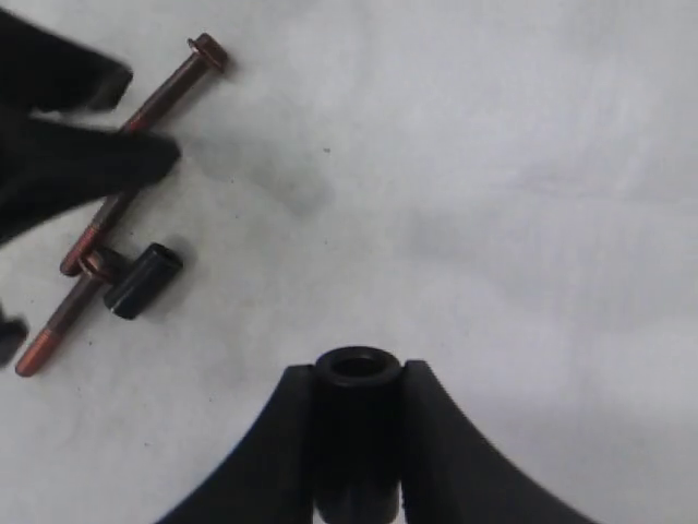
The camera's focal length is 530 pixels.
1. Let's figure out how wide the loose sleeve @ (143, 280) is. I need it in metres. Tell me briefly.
The loose sleeve @ (143, 280) is roughly 0.017 m across.
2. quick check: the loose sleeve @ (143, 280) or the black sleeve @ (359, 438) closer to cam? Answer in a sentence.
Checking the loose sleeve @ (143, 280) against the black sleeve @ (359, 438), the one with less depth is the black sleeve.
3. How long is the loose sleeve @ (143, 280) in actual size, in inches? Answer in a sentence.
The physical length of the loose sleeve @ (143, 280) comes to roughly 1.5 in.
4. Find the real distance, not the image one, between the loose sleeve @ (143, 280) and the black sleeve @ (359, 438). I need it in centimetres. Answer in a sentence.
The straight-line distance between the loose sleeve @ (143, 280) and the black sleeve @ (359, 438) is 16.8 cm.
